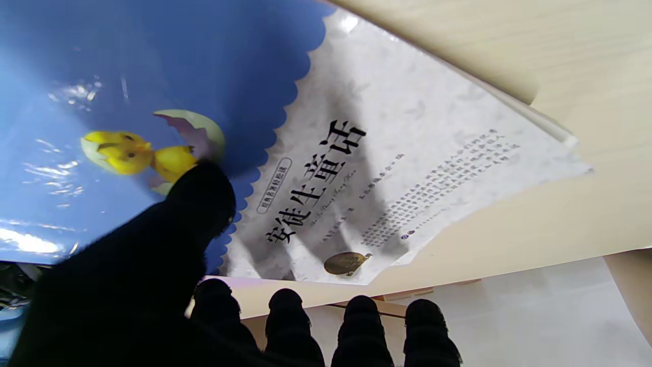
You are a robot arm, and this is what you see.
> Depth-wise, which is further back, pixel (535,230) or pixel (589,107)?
pixel (535,230)
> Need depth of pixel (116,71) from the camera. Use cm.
8.7 centimeters
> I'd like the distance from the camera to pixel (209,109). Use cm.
10.0 centimeters
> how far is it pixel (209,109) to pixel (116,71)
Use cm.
2.9 centimeters
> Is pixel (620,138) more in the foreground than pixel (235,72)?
no
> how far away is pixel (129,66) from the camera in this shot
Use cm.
8.6 centimeters
